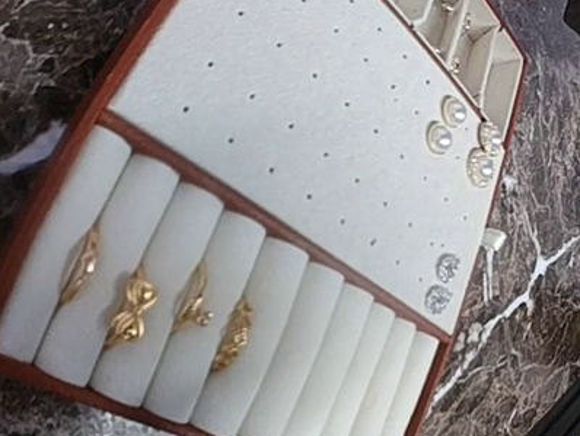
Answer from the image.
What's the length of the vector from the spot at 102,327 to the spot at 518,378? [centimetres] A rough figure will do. Approx. 26 centimetres.
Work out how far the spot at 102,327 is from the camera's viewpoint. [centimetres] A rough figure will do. Approx. 11 centimetres.
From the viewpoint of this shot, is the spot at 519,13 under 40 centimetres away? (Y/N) Y.
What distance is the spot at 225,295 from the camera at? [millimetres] Approx. 125 millimetres.
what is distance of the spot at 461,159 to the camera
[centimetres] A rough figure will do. Approx. 19 centimetres.
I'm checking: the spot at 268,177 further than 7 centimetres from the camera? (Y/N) Y.
